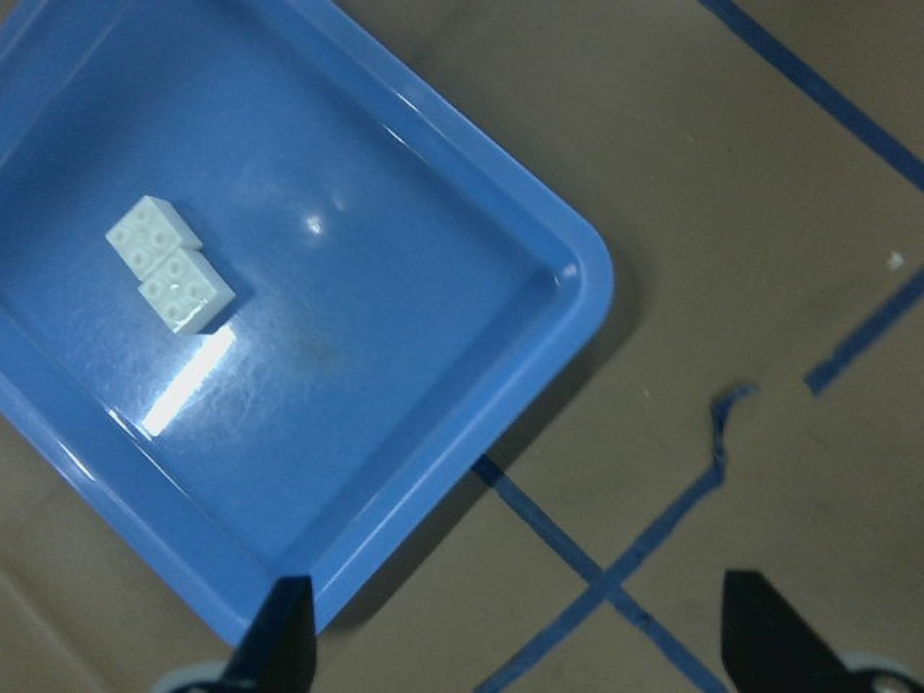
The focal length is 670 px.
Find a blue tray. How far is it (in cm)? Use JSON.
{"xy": [412, 277], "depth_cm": 34.0}
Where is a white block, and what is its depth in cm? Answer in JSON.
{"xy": [184, 289], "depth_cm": 33.9}
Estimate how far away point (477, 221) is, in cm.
33.4
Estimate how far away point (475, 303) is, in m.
0.34
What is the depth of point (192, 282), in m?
0.34
